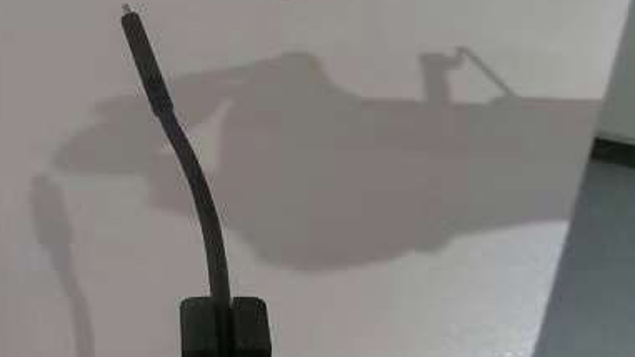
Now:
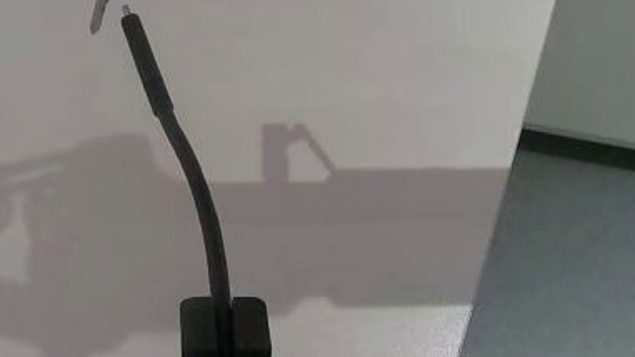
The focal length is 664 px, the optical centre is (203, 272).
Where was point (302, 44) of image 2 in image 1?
[365, 38]
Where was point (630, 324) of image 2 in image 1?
out of view
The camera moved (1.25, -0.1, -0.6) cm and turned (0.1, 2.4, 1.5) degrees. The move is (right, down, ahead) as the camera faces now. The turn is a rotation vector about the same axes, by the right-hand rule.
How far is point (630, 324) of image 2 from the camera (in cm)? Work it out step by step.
Same point in image 1: out of view, so can't triangulate
Estimated depth ≈ 110.2 cm
